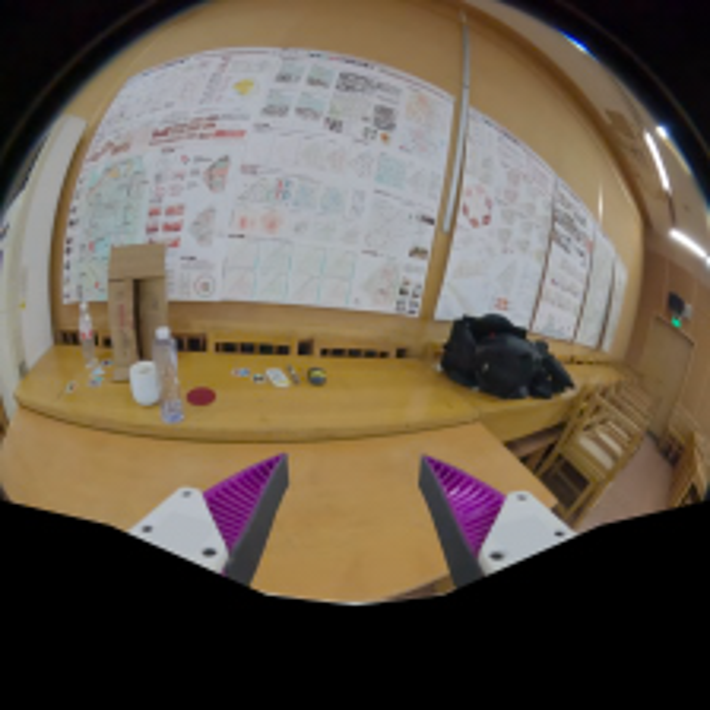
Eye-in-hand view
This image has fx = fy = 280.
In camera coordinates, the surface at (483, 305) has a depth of 1.348 m.
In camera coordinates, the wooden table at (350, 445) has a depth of 0.713 m.
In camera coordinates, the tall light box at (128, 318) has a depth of 0.641 m.
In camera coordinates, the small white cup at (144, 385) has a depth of 0.544 m.
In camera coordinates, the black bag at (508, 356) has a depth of 0.955 m.
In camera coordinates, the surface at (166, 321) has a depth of 0.748 m.
